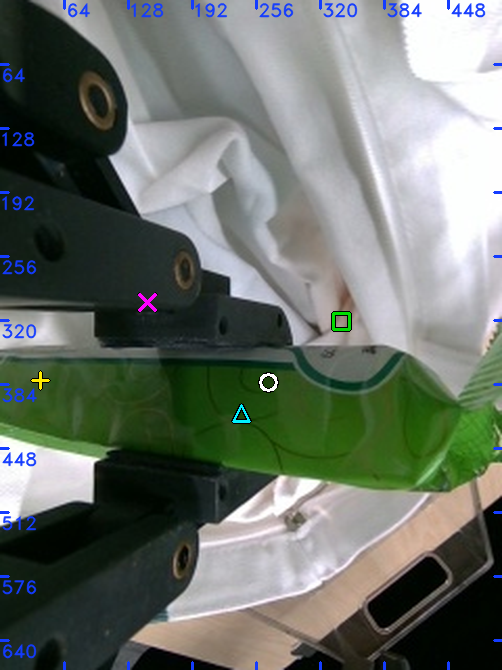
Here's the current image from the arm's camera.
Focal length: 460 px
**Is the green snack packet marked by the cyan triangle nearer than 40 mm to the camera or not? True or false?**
False.

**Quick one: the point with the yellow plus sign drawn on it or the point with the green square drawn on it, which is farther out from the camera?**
point with the green square drawn on it

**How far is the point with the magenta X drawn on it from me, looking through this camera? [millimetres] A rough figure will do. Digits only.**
68

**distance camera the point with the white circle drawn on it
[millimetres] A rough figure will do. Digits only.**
82

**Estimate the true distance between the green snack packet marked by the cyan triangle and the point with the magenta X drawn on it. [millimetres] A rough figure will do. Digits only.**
28

